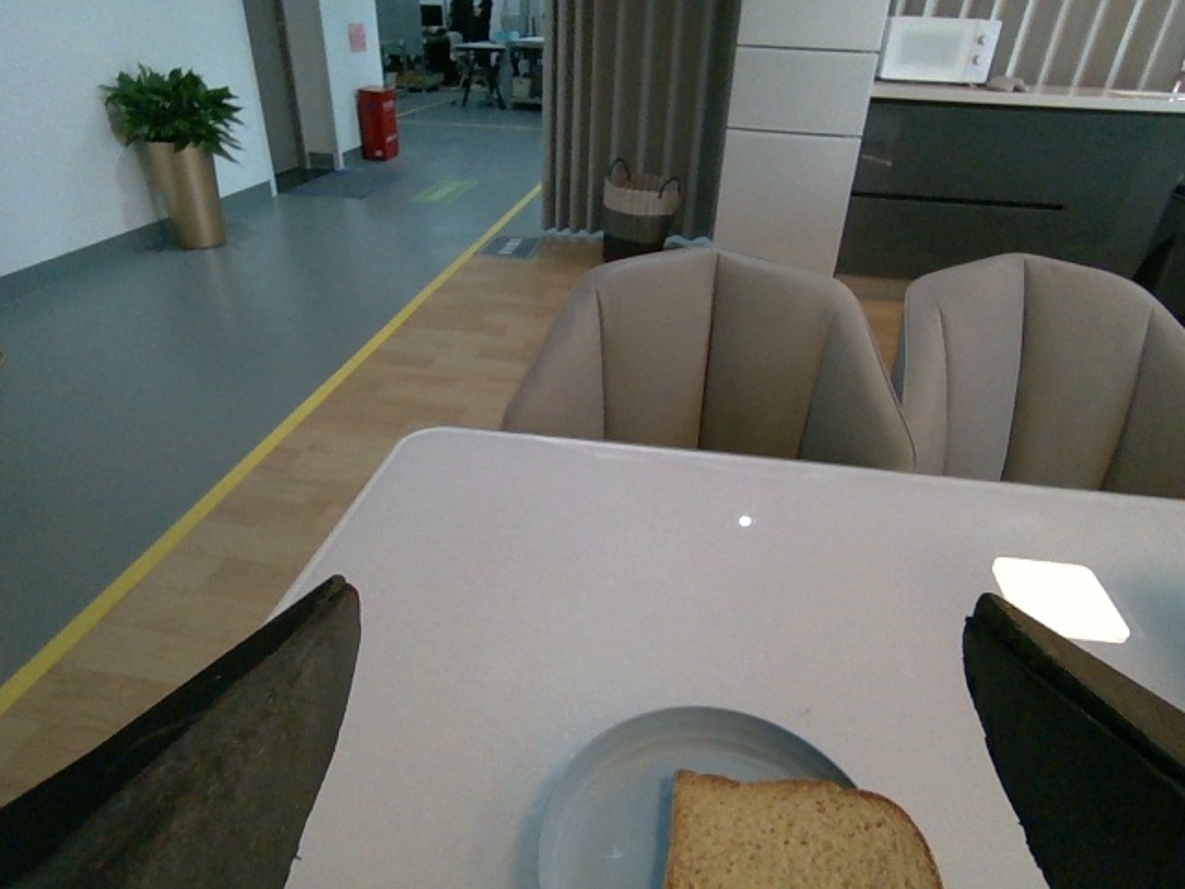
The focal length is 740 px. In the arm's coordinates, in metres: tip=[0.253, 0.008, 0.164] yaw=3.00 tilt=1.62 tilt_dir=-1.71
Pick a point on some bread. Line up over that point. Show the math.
Bread: pixel (800, 839)
Spot straight below the gripper: below the picture
Error right in the picture ≈ 0.114 m
Error up in the picture ≈ 0.179 m
Picture right, in the arm's axes = (cos(yaw), sin(yaw)) = (cos(3.00), sin(3.00)) = (-0.990, 0.141)
Picture up, in the arm's axes = (-sin(yaw), cos(yaw)) = (-0.141, -0.990)
Move = error right × picture right + error up × picture up = 0.114 × (-0.990, 0.141) + 0.179 × (-0.141, -0.990) = (-0.138, -0.161) m
New position = tip + move = (0.253, 0.008) + (-0.138, -0.161) = (0.115, -0.153) m
Distance to move = √((-0.138)² + (-0.161)²) = 0.212 m
Lined up before moving (within 0.02 m)? 0.212 ≥ 0.02, so no
